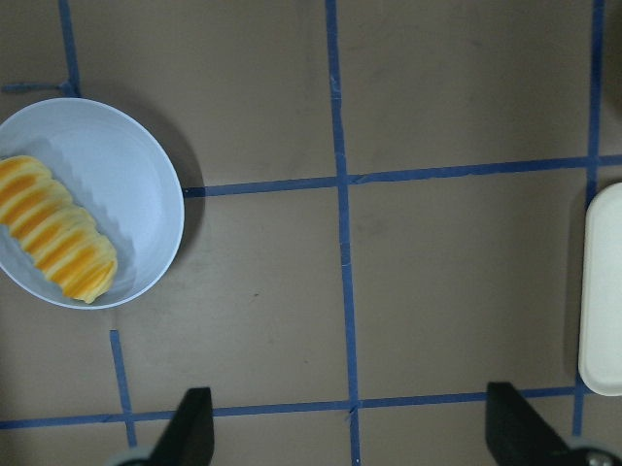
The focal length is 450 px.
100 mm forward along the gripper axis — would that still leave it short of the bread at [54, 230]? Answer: yes
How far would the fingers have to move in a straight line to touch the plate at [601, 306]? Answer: 408 mm
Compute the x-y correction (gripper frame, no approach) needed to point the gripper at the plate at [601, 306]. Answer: 279 mm to the right, 49 mm down
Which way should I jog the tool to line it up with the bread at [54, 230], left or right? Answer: left
